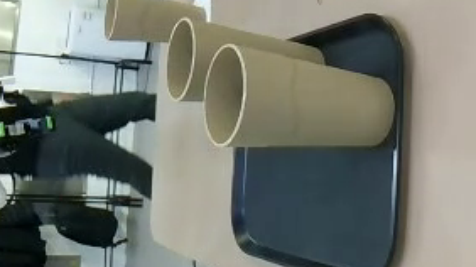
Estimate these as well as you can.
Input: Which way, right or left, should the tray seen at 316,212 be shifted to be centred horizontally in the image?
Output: left
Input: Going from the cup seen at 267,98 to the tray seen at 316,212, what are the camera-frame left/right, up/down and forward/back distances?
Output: 3 in to the right, then 4 in down, then 7 in forward
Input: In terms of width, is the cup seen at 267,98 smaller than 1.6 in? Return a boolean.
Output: false
